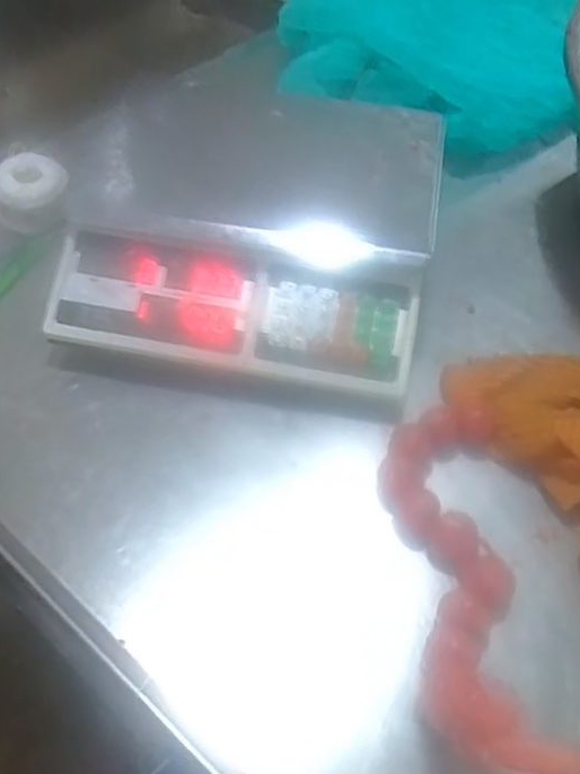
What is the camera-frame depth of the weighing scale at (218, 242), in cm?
69.4
